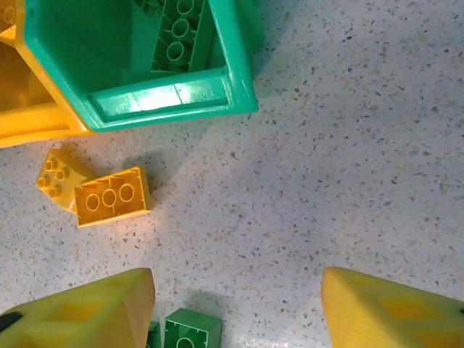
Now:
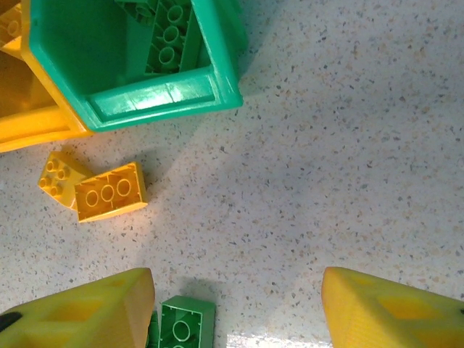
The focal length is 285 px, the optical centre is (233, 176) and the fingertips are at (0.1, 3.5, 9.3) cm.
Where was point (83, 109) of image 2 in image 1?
[84, 108]
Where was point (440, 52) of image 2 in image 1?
out of view
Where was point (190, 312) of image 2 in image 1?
[195, 330]
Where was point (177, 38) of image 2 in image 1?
[188, 32]
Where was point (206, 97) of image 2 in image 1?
[218, 100]
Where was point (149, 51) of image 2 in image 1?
[156, 45]
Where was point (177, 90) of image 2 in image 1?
[187, 91]
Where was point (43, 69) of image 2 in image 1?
[40, 64]
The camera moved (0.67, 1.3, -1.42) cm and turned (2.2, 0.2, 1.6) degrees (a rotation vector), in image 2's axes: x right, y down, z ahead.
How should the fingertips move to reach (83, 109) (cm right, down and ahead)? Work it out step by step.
In image 1: (84, 108)
Lens distortion: small
Corrected for the turn = (84, 108) rotated by (-2.2, -0.2, -1.6) degrees = (82, 124)
Shift in y = 124 − 109 = 15 px
Pixels from centre = 124 − 176 = -52 px
Depth = (focal length × move down − pixels from centre × move ahead) ÷ shift = (285 × 1.3 − (-52) × (-1.42)) ÷ 15 = (370.5 − 73.84) ÷ 15 = 296.66 ÷ 15 = 19.8 cm
Right of the camera = (x − centre x) × depth ÷ focal length = (83 − 233) × 19.8 ÷ 285 = -10.4 cm
Down from the camera = (y − centre y) × depth ÷ focal length = (109 − 176) × 19.8 ÷ 285 = -4.7 cm
Offset = (right, down, depth) − fingertips = (-10.4, -4.7, 19.8) − (0.1, 3.5, 9.3) = (-10.5, -8.2, 10.5) cm
If I closed now, would that point be between the fingertips? no
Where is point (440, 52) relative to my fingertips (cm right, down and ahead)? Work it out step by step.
In image 1: out of view, so can't triangulate
Depth ≈ 16.6 cm
Right of the camera ≈ 12.3 cm
Down from the camera ≈ -7.4 cm
Offset = (right, down, depth) − fingertips = (12.3, -7.4, 16.6) − (0.1, 3.5, 9.3) = (12.2, -10.9, 7.3) cm
If I closed now, would that point be between the fingertips? no
